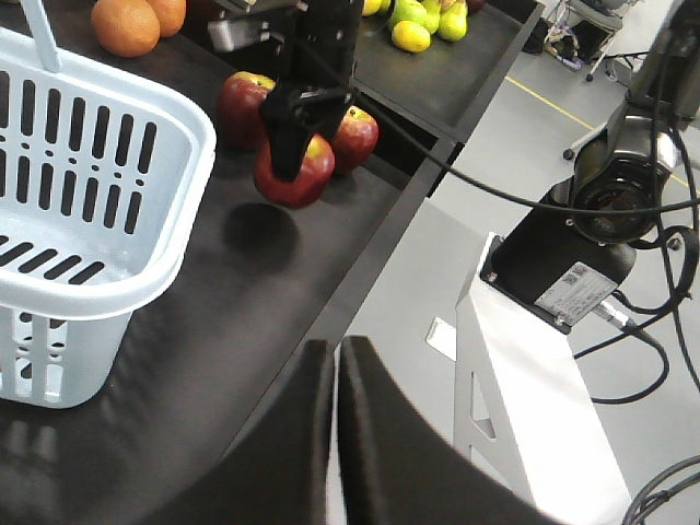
### From the camera, how far is the spot at <461, 50> (centimeters)? No need to be exact. Tell me briefly.
The spot at <461, 50> lies at roughly 124cm from the camera.

### From the camera, how far is the spot at <197, 188> (centimeters)? No need to be exact. Tell me briefly.
The spot at <197, 188> lies at roughly 34cm from the camera.

### From the camera, how far is the spot at <435, 473> (centimeters)? No need to be exact. Tell me briefly.
The spot at <435, 473> lies at roughly 7cm from the camera.

### From the camera, how far is the spot at <135, 454> (centimeters)? No need to be exact. Tell me briefly.
The spot at <135, 454> lies at roughly 36cm from the camera.

### From the camera, how far is the spot at <69, 203> (centimeters)? No need to be exact. Tell me briefly.
The spot at <69, 203> lies at roughly 44cm from the camera.

### From the camera, how far is the spot at <415, 329> (centimeters)? No need to be exact. Tell me briefly.
The spot at <415, 329> lies at roughly 159cm from the camera.

### What's the distance from my viewpoint to the spot at <349, 478> (centimeters)? No need to be exact. Tell me briefly.
The spot at <349, 478> sits 8cm from the camera.

### What's the 3D distance the spot at <135, 454> to the spot at <197, 188> (centimeters)? No need to be exact. Tell me briefly.
The vector from the spot at <135, 454> to the spot at <197, 188> has a length of 18cm.

